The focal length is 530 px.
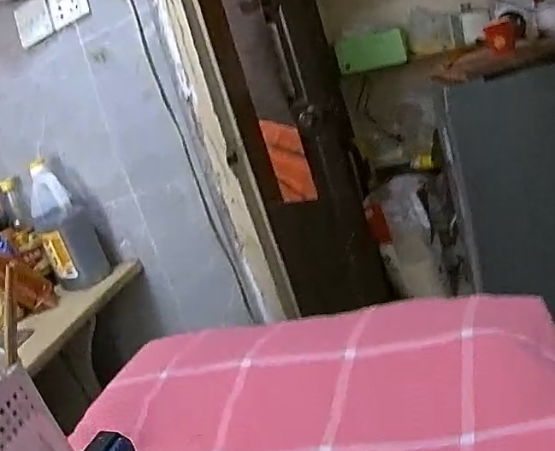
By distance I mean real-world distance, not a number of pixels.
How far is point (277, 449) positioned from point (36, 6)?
0.870m

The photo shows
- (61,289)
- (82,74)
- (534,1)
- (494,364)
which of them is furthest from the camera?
(534,1)

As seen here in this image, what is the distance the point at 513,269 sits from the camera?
3.742ft

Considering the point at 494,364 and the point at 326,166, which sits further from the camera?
the point at 326,166

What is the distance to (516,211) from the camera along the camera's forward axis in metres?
1.089

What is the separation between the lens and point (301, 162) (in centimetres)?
167.5

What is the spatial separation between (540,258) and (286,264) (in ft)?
1.978

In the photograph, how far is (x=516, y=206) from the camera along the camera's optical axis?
3.555 ft

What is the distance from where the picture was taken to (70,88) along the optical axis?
2.934ft

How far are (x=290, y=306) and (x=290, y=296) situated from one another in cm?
1.9

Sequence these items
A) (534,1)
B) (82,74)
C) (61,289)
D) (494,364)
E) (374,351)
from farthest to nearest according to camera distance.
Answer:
(534,1) > (61,289) > (82,74) > (374,351) > (494,364)

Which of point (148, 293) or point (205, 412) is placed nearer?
point (205, 412)

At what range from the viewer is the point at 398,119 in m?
2.034

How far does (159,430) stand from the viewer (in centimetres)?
45.4

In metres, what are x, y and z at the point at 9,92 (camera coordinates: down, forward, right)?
(-0.274, 0.939, -0.540)

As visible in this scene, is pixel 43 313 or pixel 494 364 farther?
pixel 43 313

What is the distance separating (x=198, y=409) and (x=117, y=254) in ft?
1.990

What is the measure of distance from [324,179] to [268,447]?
1321mm

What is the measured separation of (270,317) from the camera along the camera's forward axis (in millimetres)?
970

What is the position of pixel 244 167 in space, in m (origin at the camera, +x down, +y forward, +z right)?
(-0.101, 0.911, -0.058)

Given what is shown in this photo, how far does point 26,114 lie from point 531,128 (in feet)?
3.389

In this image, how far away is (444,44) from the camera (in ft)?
5.945

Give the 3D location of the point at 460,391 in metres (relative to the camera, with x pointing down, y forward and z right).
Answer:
(0.118, 0.349, 0.130)
